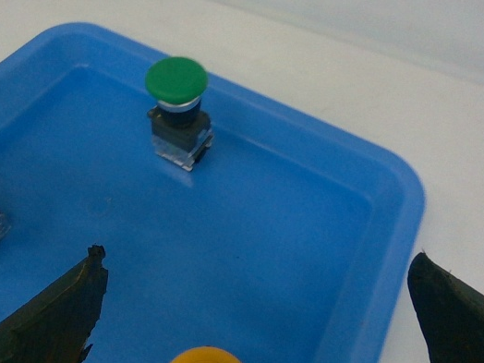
Q1. how do i move the hand so it points straight at the green button at pixel x=176, y=80, left/right and up/down
Answer in centimeters. Leave out the unit. Positive means right and up.
A1. [-4.0, 1.5]

Q2. Is the green button at pixel x=176, y=80 beyond where the jaws end up after a 10cm advance along their pointing direction? Write 1 for yes and 0 for no.
A2. 1

